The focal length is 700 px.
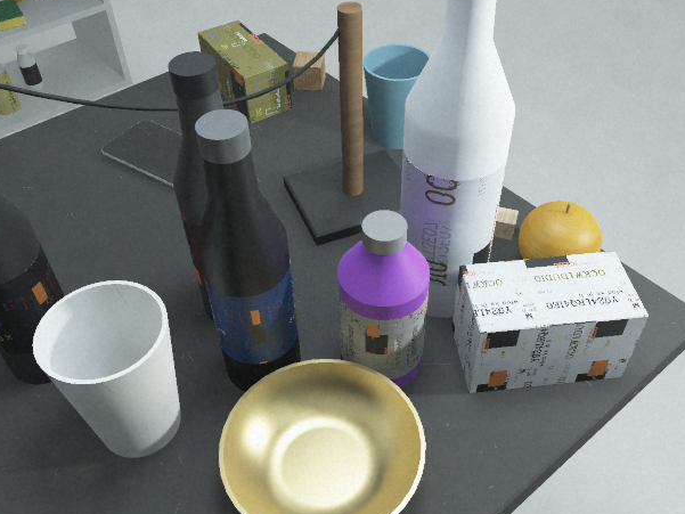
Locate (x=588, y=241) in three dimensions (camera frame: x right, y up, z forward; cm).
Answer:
(20.4, 1.3, 58.1)

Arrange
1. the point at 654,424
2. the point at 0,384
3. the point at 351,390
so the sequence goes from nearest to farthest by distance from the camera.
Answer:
the point at 351,390 < the point at 0,384 < the point at 654,424

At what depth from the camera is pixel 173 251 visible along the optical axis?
25.97 inches

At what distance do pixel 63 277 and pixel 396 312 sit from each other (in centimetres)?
33.1

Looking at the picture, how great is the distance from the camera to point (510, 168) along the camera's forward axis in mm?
1689

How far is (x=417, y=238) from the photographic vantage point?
54.4 cm

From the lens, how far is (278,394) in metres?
0.522

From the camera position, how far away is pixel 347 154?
651 mm

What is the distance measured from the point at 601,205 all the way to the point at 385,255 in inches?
49.47

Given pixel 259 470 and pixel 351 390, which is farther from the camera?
pixel 351 390

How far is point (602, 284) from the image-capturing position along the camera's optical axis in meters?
0.517

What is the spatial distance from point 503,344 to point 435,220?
0.335 feet

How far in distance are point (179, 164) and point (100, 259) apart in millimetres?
205

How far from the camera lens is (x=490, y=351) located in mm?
506

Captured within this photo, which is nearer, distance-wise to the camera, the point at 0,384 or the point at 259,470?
the point at 259,470

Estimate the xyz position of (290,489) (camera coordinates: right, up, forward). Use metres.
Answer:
(-0.036, -0.161, 0.488)

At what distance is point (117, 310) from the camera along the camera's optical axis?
495 mm

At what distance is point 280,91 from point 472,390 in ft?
1.377

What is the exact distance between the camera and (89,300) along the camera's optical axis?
0.482 m

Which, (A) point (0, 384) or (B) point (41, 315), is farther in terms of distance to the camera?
(A) point (0, 384)

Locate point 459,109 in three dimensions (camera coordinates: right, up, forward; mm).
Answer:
(76, 95, 456)

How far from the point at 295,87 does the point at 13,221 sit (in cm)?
44.3

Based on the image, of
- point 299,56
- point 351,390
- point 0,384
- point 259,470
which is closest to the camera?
point 259,470
